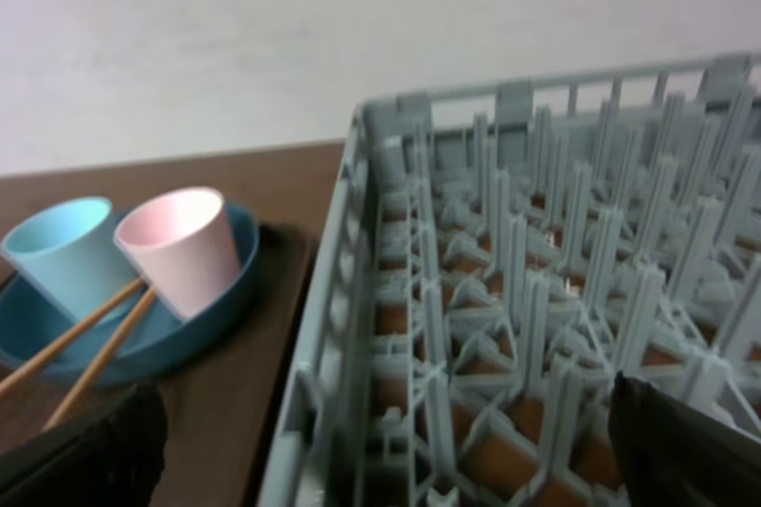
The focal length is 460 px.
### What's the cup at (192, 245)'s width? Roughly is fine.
0.07 m

